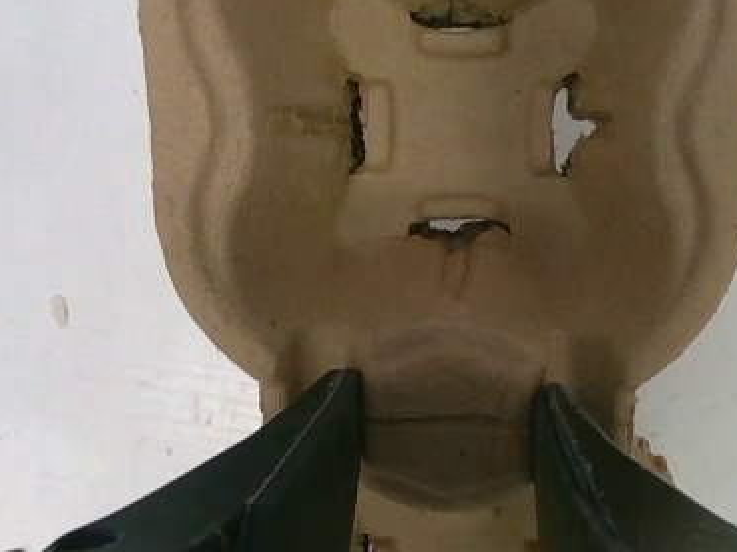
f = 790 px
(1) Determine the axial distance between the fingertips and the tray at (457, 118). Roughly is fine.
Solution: 2 inches in the pointing direction.
